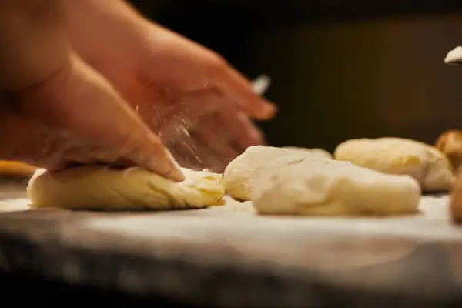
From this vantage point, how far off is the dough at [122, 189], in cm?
approximately 63.2 centimetres
